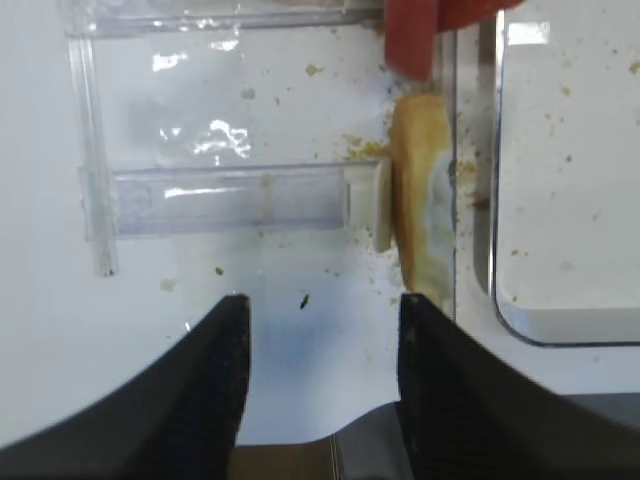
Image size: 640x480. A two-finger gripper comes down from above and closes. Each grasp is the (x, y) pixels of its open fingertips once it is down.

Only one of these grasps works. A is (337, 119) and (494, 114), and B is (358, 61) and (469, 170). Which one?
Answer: A

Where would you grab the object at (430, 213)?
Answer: [[325, 203], [483, 185]]

